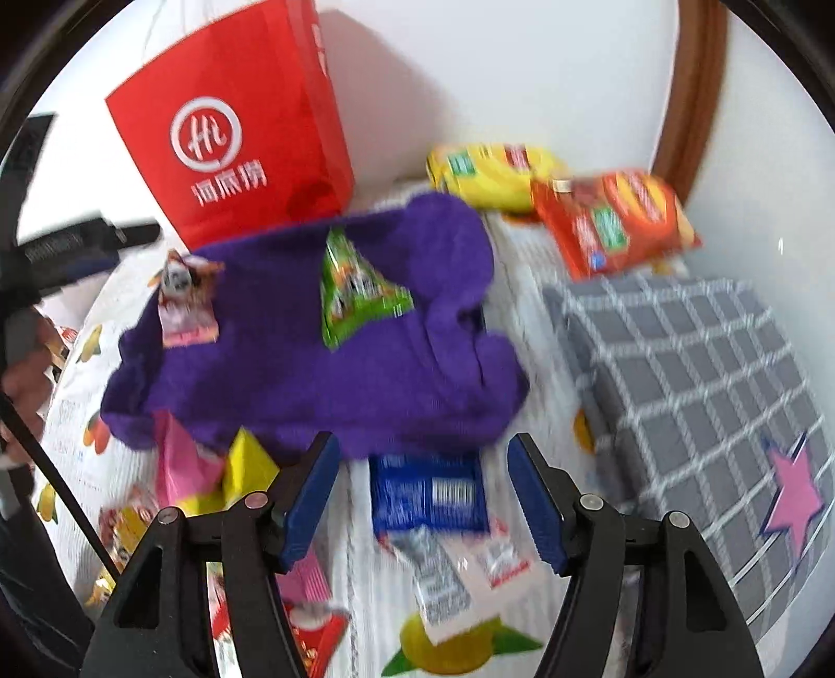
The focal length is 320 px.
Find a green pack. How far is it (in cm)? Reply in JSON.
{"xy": [360, 287], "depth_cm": 21.7}
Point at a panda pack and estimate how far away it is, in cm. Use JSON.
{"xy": [186, 298], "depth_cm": 22.4}
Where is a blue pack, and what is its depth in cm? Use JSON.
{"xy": [428, 496], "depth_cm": 15.1}
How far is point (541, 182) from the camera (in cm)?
26.5
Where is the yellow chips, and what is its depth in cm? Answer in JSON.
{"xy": [491, 172], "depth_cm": 29.2}
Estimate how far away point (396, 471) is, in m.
0.16
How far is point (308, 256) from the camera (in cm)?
28.5
